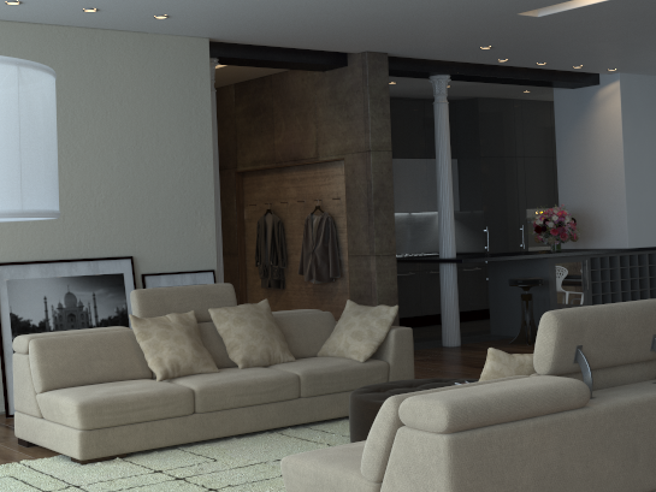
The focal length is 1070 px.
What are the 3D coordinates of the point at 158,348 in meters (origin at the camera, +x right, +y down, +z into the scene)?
(-1.08, 0.65, 6.79)

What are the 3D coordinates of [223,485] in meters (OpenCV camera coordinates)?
(-0.53, 1.21, 5.47)

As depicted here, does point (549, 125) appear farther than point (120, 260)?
Yes

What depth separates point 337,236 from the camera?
35.7 feet

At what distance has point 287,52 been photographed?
10.0m

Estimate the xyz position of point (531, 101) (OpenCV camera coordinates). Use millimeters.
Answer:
(2846, -2029, 15053)

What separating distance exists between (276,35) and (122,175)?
6.05ft

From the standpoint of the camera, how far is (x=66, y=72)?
8.32 metres

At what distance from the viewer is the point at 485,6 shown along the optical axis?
837cm

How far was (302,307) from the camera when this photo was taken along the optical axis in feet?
37.4

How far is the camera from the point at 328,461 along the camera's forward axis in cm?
428

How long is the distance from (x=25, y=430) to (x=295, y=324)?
2054mm

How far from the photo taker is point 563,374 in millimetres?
4462

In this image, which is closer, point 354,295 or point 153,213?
point 153,213

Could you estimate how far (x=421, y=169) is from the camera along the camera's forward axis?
564 inches

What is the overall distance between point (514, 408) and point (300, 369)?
3319mm

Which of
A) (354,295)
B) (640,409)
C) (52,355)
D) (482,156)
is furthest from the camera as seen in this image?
(482,156)

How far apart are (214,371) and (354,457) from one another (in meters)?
2.79

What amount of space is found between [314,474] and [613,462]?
45.2 inches

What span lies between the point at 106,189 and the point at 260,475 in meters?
3.60

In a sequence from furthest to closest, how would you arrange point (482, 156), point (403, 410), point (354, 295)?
point (482, 156), point (354, 295), point (403, 410)

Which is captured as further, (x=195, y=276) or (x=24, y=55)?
(x=195, y=276)

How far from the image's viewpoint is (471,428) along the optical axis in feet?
12.4
